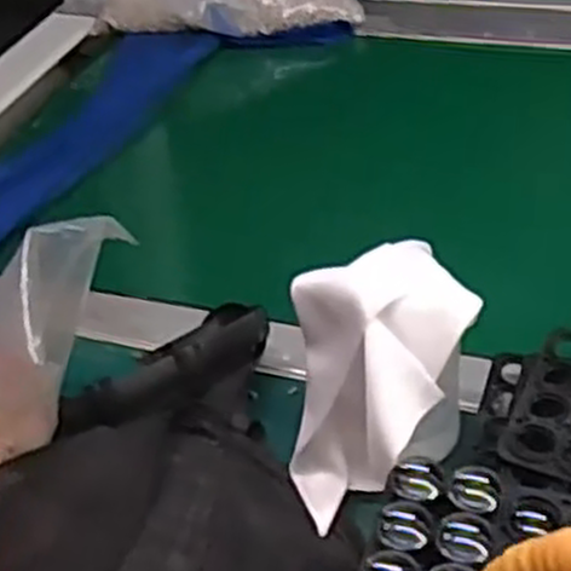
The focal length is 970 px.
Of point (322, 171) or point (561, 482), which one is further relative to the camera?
point (322, 171)

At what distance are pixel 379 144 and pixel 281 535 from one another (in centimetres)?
59.7

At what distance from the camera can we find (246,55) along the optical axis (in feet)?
3.071

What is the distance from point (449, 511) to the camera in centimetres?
38.3

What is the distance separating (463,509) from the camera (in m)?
0.384

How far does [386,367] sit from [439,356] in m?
0.026

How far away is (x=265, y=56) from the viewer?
94.1cm

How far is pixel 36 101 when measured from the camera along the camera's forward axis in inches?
36.30

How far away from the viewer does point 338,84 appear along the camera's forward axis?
967 millimetres

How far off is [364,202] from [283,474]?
1.863ft

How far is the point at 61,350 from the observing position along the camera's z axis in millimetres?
530

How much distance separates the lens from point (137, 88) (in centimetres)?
86.6

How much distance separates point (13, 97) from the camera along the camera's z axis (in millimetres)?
933

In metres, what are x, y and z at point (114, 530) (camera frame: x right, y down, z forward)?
(-0.082, 0.117, 0.473)

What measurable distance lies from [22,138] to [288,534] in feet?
1.709

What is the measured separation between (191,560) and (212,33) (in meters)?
0.580

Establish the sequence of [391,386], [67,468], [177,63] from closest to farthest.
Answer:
[391,386] → [67,468] → [177,63]

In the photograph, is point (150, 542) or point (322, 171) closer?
point (150, 542)

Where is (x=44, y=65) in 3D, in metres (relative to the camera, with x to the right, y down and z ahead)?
(-0.242, -0.220, 0.965)

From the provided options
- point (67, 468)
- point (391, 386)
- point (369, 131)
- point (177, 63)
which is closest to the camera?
point (391, 386)

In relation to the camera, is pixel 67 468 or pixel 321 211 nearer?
pixel 67 468

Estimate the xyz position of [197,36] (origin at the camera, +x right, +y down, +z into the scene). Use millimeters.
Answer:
(-85, -240, 926)

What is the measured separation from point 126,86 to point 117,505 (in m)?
0.489
